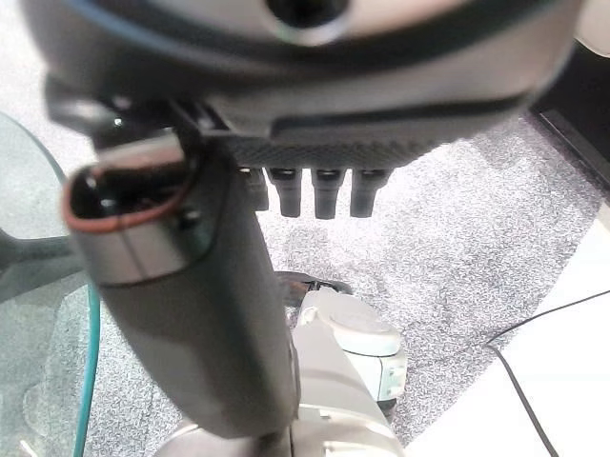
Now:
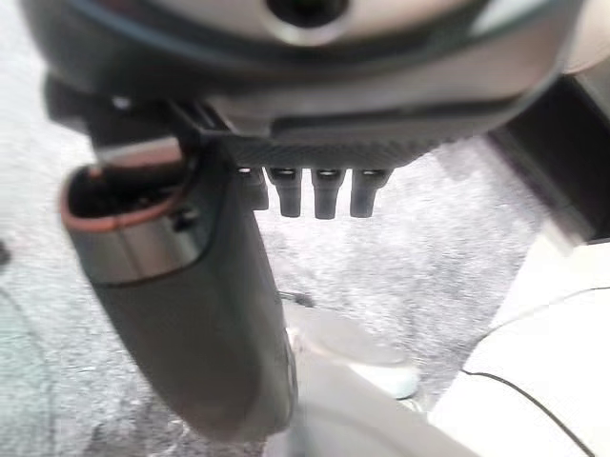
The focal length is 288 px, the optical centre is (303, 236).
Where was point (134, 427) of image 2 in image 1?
hidden
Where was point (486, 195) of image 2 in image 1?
[532, 183]
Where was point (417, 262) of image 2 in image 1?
[455, 252]
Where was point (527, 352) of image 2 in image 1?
[572, 341]
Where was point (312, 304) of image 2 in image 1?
[350, 291]
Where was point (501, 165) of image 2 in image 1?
[552, 149]
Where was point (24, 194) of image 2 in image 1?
hidden
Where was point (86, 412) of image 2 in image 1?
hidden
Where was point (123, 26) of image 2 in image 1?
on the gripper
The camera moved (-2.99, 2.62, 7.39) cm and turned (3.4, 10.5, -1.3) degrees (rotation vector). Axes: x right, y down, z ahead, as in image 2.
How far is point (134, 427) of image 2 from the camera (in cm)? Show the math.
Same point in image 1: hidden, so can't triangulate
Depth by eye ≈ 46.3 cm
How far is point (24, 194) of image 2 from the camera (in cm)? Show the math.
Same point in image 1: hidden, so can't triangulate
Depth by eye ≈ 48.8 cm
